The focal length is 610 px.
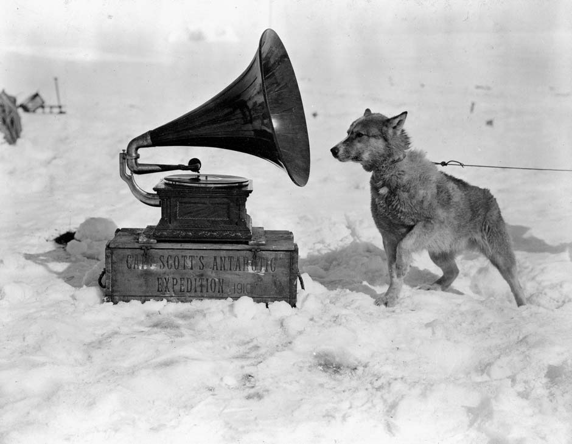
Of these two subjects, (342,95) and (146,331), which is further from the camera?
(342,95)

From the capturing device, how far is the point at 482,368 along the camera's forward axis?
11.4ft

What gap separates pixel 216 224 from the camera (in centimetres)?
440

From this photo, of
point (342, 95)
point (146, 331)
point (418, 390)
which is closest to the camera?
point (418, 390)

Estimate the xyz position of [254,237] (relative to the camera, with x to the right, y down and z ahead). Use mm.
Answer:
(-234, 116, 4527)

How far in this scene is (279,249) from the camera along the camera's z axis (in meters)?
4.35

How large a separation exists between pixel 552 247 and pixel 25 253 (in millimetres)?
4941

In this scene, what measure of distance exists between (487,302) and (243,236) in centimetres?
184

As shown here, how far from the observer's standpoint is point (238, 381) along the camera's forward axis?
3.35 metres

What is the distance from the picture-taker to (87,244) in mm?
5859

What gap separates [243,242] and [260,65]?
1252mm

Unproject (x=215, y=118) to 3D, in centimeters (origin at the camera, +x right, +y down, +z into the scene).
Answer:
(-51, -74, 435)

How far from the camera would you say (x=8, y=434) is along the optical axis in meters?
2.75

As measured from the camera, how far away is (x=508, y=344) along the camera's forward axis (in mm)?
3658

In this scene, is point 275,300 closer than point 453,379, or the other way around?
point 453,379

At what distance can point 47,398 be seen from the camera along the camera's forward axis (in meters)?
3.09

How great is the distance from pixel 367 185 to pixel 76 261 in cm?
401

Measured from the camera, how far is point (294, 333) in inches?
156

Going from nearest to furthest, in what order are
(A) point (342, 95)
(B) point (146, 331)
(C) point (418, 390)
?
(C) point (418, 390) < (B) point (146, 331) < (A) point (342, 95)

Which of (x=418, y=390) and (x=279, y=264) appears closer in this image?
(x=418, y=390)

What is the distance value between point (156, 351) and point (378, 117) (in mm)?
2331

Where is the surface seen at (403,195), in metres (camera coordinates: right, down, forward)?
(0.86, -0.20, 4.47)

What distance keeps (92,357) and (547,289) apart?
3.46 meters
